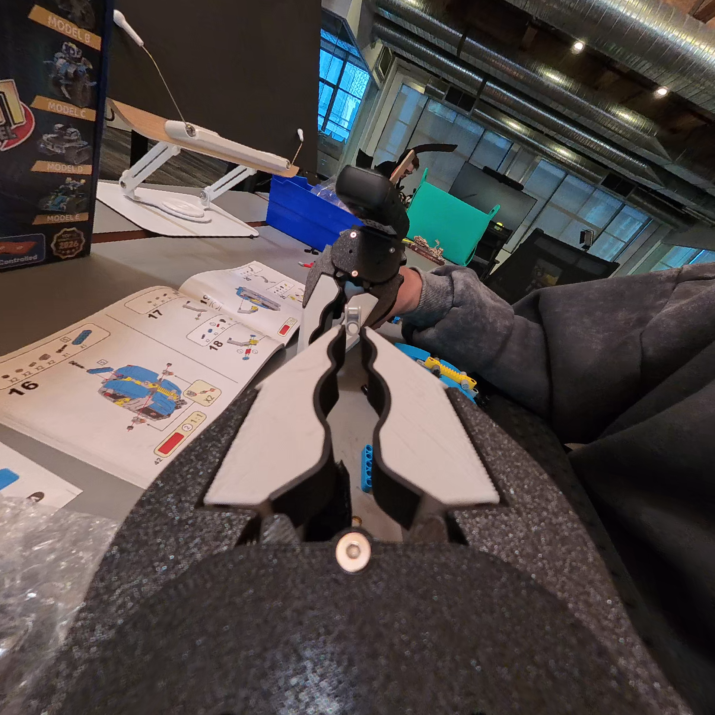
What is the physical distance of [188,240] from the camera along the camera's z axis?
438 millimetres

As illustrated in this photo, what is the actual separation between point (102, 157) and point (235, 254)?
9.571 ft

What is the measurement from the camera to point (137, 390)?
20.5cm

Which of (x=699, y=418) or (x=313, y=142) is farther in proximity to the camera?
(x=313, y=142)

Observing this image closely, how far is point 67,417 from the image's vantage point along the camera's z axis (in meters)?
0.174

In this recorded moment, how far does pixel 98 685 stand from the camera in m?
0.038

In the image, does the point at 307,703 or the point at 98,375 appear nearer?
the point at 307,703

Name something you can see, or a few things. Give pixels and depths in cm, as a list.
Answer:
- white stand [151, 165]: 40.6 cm
- plastic bag [38, 561]: 10.3 cm
- kit box [42, 135]: 21.6 cm
- grey sleeve [522, 348]: 40.3 cm
- blue bin [305, 212]: 63.6 cm

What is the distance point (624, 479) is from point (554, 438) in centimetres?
11.2

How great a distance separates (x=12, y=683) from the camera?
0.081 metres

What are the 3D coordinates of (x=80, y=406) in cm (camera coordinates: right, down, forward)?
(-16.7, 3.0, 18.1)

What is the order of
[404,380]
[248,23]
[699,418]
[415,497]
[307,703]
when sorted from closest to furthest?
[307,703]
[415,497]
[404,380]
[699,418]
[248,23]

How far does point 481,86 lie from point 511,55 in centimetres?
81.9

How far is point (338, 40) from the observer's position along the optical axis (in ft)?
16.150

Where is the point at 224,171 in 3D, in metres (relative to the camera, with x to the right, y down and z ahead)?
(-1.457, -2.031, 3.282)

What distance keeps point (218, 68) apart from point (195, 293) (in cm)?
29.3

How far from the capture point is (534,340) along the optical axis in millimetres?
407

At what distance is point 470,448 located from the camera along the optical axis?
0.075 m
